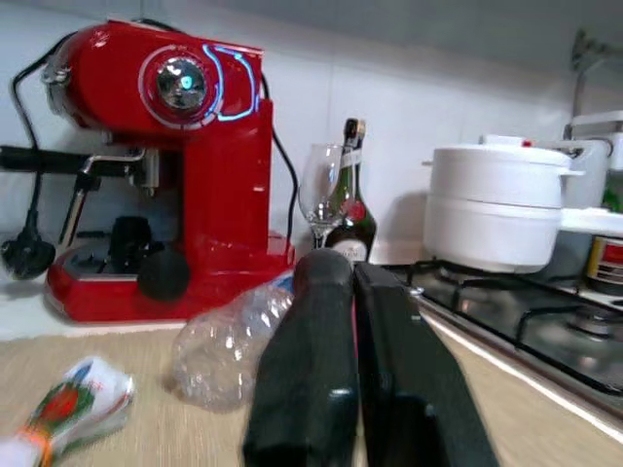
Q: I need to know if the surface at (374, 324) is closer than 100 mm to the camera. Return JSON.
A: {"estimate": true}
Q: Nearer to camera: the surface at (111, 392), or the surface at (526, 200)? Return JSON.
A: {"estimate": "surface at (111, 392)"}
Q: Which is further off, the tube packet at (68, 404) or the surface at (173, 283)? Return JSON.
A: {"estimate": "surface at (173, 283)"}
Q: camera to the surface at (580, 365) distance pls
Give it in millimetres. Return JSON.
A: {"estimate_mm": 377}
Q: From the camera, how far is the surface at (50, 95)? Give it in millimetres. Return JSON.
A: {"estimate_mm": 402}
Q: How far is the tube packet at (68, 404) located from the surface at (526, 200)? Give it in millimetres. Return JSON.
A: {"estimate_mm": 563}
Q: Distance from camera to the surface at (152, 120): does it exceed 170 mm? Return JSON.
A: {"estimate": true}
